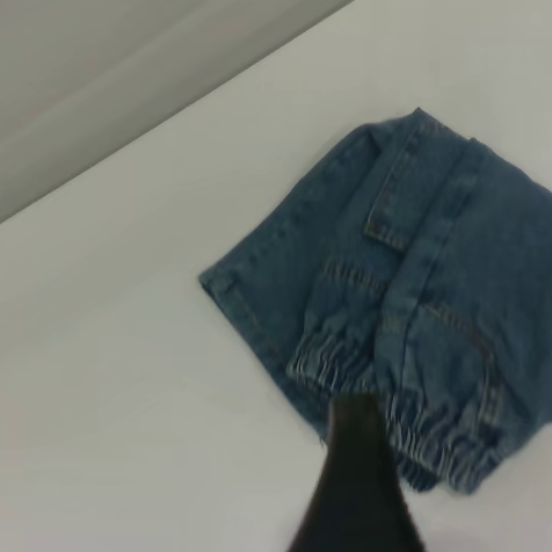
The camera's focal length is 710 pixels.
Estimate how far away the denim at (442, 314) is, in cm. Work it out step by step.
Actual size ≈ 27.9 cm
Edges: (308, 174), (545, 422)
Apparent size = √((545 − 308)² + (422 − 174)²) = 343 px
Distance from the camera = focal length × actual size / apparent size = 710 × 27.9 / 343 = 57.8 cm
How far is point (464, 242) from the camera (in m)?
0.57
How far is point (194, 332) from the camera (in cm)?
62.0
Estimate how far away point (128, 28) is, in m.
0.65
